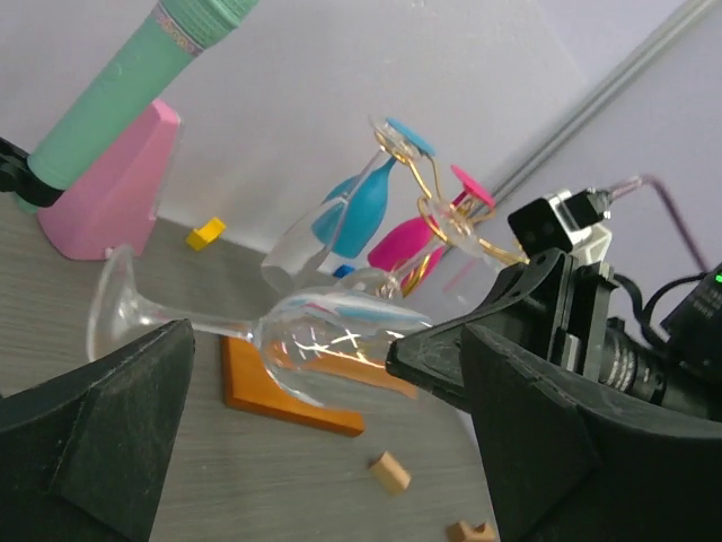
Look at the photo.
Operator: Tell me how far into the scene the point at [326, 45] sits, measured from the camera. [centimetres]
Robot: 66.6 cm
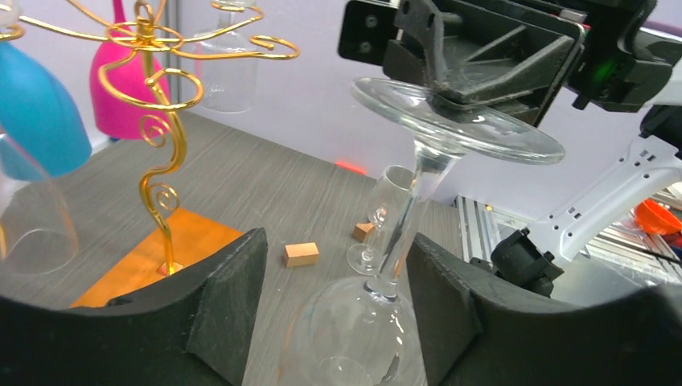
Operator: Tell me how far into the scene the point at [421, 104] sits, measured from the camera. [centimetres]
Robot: 12.4 cm
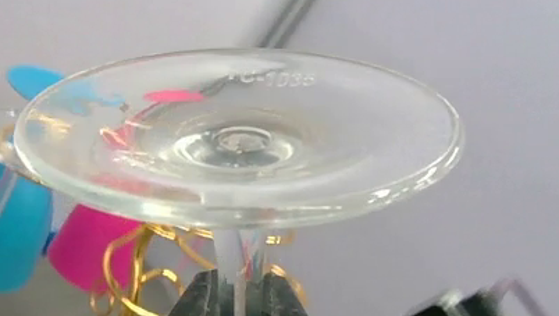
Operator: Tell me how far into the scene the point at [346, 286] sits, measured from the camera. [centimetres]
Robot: 85.3 cm
